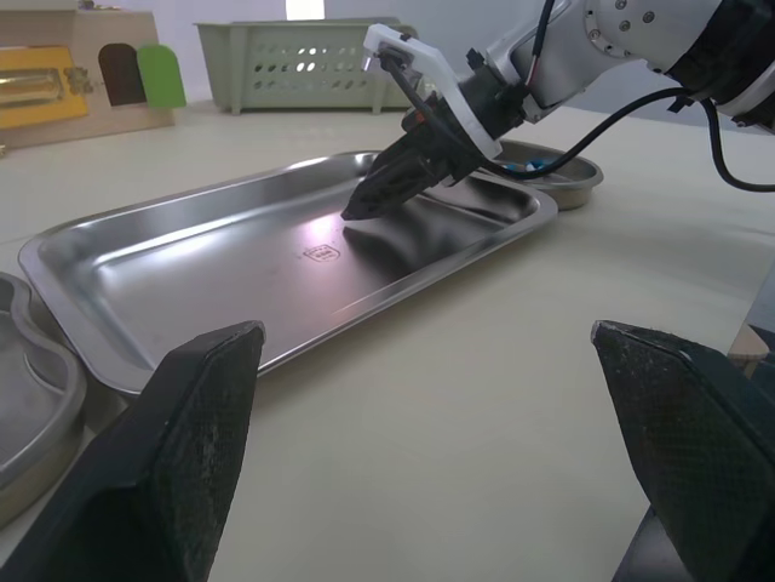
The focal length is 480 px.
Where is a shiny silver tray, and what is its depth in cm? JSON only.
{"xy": [136, 279], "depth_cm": 29.1}
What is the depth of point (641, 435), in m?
0.084
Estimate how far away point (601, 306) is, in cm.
27.2
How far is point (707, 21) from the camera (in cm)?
26.0
